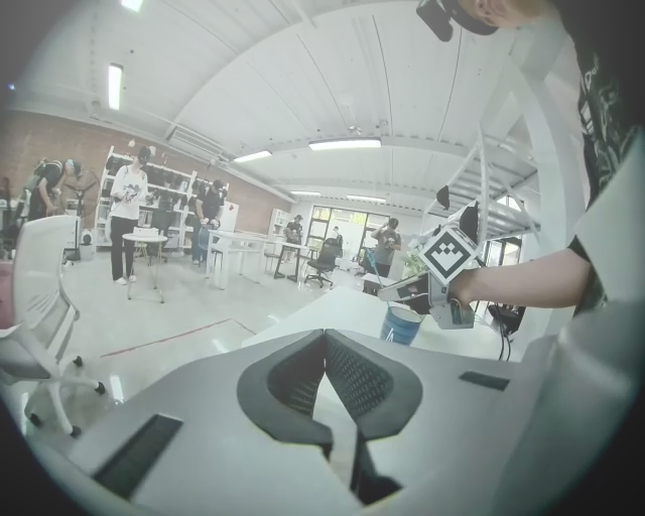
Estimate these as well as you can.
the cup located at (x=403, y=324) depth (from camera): 1 ft
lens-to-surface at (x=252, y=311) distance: 6 ft
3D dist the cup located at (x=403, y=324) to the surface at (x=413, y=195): 16 ft
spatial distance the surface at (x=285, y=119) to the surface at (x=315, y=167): 7 ft
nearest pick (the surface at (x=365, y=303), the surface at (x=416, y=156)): The surface at (x=365, y=303)
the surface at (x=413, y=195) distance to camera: 13 ft
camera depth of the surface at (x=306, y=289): 10 ft
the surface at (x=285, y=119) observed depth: 8 ft
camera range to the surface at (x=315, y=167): 14 ft
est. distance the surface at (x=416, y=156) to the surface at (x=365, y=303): 11 ft
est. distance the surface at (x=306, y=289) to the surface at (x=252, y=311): 5 ft
